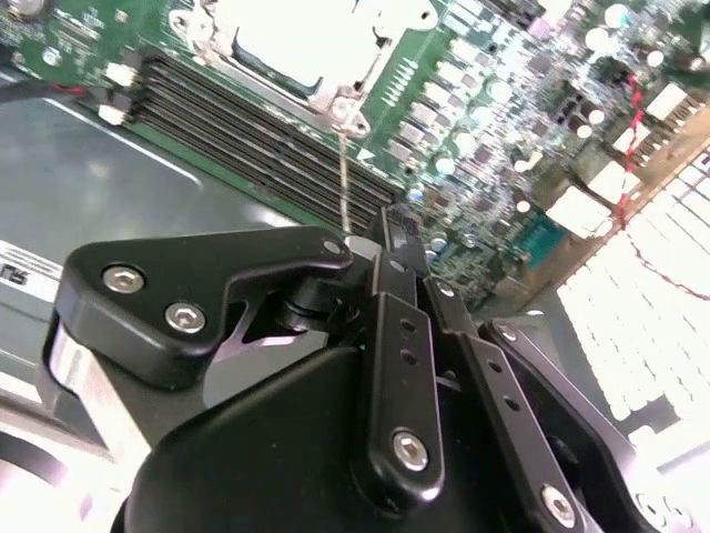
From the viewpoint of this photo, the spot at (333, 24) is 18.4 cm away.
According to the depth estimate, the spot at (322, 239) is 11.6 cm from the camera.
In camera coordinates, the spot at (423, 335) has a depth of 9.4 cm.
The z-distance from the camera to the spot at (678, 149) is 17.8 cm.
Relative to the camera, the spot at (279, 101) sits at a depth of 21.0 cm.
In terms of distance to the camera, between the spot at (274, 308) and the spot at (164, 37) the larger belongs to the spot at (164, 37).
